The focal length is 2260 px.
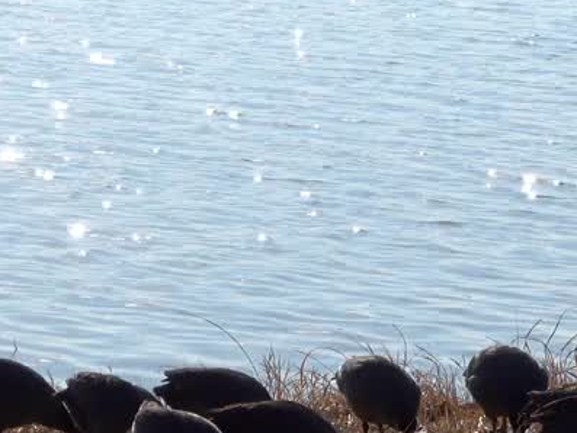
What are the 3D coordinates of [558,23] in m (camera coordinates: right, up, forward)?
(4.60, 3.29, 38.48)

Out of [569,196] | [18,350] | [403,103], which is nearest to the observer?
[18,350]

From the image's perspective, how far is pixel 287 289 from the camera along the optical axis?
23419 mm

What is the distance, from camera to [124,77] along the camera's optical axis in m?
35.0

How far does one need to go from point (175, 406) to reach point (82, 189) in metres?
16.1

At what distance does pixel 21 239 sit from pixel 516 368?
14210mm

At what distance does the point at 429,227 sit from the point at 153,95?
8.77 m

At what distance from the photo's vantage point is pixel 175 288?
2371 centimetres

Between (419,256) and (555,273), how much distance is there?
166 cm

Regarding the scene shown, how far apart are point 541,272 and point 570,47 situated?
1328cm

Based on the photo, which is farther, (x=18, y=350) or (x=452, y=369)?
(x=18, y=350)

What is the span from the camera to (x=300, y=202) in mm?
27261

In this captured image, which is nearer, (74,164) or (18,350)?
(18,350)

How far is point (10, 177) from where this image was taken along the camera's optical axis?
2886cm

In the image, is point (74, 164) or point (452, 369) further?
point (74, 164)

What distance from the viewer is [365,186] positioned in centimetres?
2785

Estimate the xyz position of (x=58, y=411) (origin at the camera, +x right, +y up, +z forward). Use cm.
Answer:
(-123, -105, 1224)

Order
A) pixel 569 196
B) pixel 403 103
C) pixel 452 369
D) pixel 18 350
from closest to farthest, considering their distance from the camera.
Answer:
pixel 452 369, pixel 18 350, pixel 569 196, pixel 403 103

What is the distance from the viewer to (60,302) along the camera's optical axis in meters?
23.2

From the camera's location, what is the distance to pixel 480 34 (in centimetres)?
3726

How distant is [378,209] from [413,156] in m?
2.70

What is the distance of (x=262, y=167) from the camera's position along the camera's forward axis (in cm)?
2908

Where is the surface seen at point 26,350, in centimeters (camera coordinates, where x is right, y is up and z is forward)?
(-243, -126, 2128)
